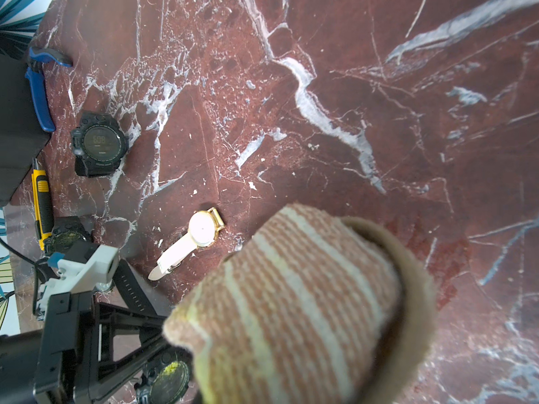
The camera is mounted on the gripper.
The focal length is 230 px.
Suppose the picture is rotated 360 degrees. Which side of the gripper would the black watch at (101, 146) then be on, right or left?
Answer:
Left
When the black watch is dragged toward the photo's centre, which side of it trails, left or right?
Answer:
Left
